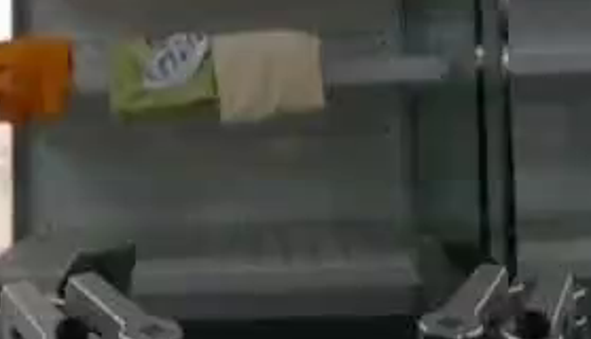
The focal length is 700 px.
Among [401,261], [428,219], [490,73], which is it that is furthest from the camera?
[428,219]

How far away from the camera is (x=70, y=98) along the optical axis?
1240 millimetres

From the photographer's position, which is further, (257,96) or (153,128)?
(153,128)

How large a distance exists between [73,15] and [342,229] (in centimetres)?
79.4

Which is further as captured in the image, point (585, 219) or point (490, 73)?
point (585, 219)

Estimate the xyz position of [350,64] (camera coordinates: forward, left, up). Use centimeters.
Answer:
(125.7, -9.8, 18.9)

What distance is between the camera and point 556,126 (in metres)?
1.631

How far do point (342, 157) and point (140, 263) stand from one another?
540 millimetres

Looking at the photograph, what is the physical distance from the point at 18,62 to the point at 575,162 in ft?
4.009

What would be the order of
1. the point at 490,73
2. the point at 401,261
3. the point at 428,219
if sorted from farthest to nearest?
the point at 428,219 > the point at 401,261 > the point at 490,73

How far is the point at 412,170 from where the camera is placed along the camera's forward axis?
63.72 inches

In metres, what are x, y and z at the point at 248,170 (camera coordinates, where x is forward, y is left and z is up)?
(1.621, 0.109, 0.000)

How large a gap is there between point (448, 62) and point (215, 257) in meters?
0.567

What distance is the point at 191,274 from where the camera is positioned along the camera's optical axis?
125.4 cm

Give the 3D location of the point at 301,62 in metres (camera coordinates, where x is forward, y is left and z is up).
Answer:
(1.240, -0.010, 0.191)

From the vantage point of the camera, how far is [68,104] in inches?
48.96

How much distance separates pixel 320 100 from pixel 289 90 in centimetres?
5.9

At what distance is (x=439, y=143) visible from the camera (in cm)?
141.0

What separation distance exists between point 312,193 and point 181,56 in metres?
0.528

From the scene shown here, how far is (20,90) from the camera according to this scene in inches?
47.55

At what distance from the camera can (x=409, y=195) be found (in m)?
1.629

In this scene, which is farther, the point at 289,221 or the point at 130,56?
the point at 289,221

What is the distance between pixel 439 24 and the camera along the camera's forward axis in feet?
4.379
